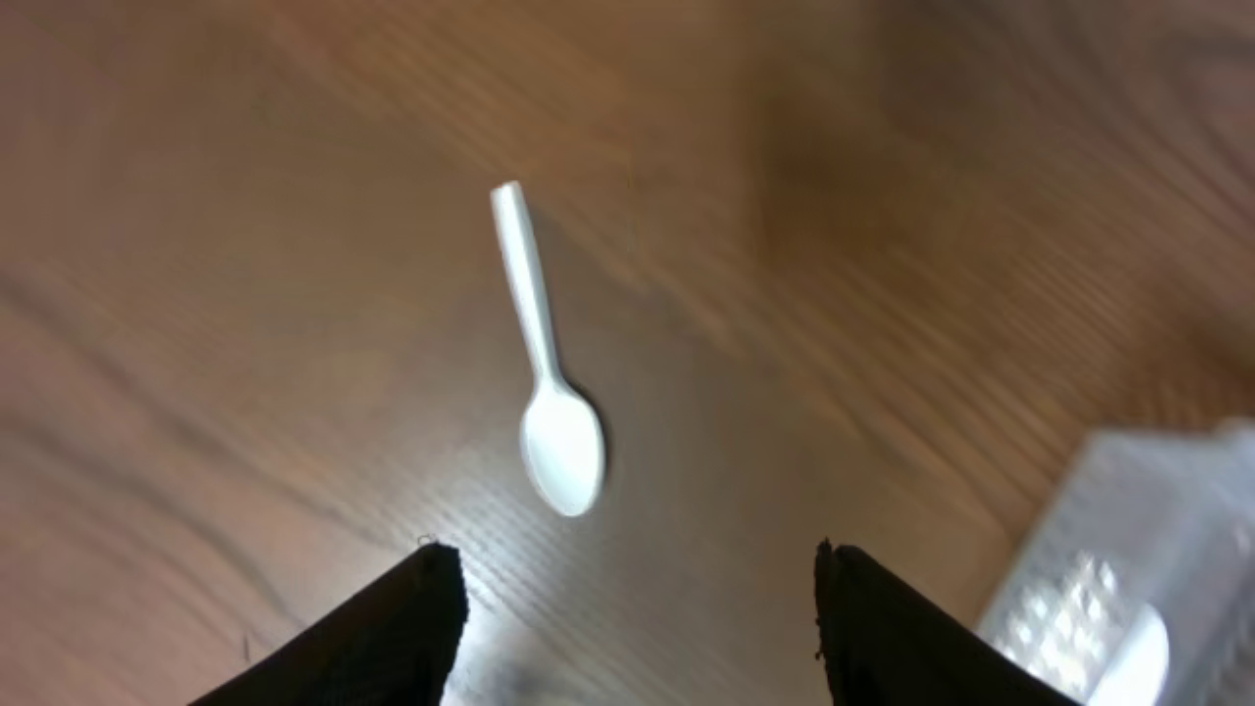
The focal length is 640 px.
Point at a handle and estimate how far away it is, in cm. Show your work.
Pixel: (520, 255)
Opposite edges: (503, 184), (549, 377)
Size in pixels = sqrt((549 - 503)**2 + (377 - 184)**2) = 198 px
Real size ~ 10.1 cm
Distance = focal length * real size / size in pixels = 640 * 10.1 / 198 = 32.6 cm
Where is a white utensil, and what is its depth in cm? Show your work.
Pixel: (559, 432)
Opposite edges: (510, 183), (576, 513)
Size in pixels = sqrt((576 - 510)**2 + (513 - 183)**2) = 337 px
Real size ~ 17.0 cm
Distance = focal length * real size / size in pixels = 640 * 17.0 / 337 = 32.3 cm
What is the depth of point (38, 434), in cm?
33.5
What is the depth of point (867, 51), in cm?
32.1
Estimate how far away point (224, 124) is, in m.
0.329
